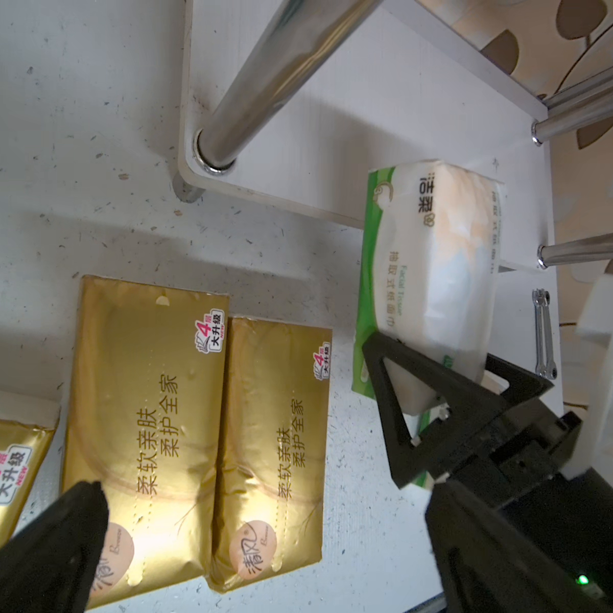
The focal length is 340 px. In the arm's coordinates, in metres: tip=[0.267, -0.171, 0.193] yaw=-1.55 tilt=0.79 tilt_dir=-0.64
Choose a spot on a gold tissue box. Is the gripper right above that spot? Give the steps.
Gold tissue box: at (267, 522)
Spot straight below the gripper: (164, 429)
Gap right in the picture: about 0.065 m
Gap up in the picture: about -0.058 m
Picture right, in the arm's axes = (cos(yaw), sin(yaw)) = (cos(-1.55), sin(-1.55)) = (0.021, -1.000)
Picture up, in the arm's axes = (-sin(yaw), cos(yaw)) = (1.000, 0.021)
Move = gap right * picture right + gap up * picture up = 0.065 * (0.021, -1.000) + (-0.058) * (1.000, 0.021) = (-0.057, -0.066) m
New position = tip + move = (0.267, -0.171) + (-0.057, -0.066) = (0.210, -0.237) m
Length of the move = sqrt((-0.057)^2 + (-0.066)^2) = 0.087 m
Lined up (within 0.02 m)? 0.087 >= 0.02, so no
